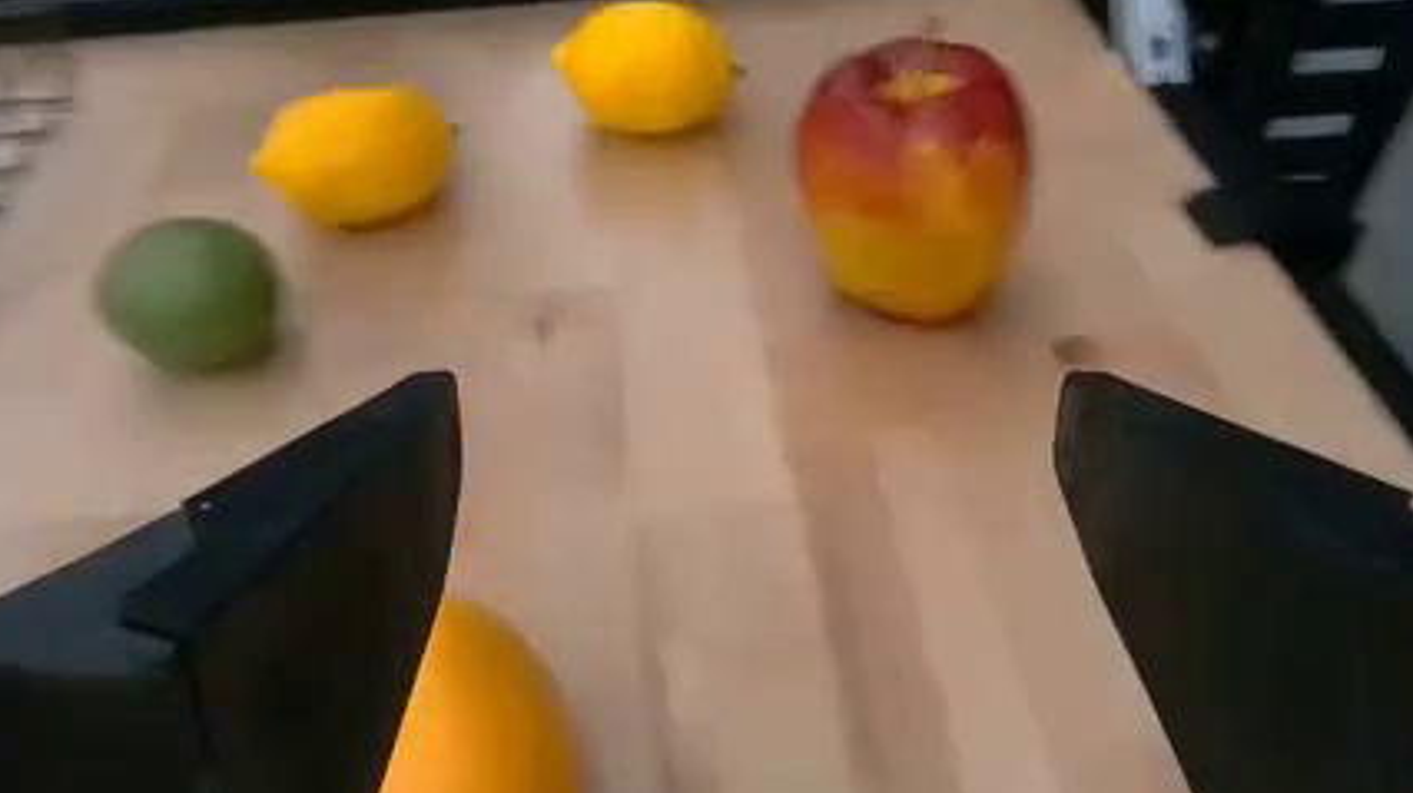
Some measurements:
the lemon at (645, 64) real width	70mm.
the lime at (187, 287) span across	56mm.
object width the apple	68mm.
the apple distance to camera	314mm.
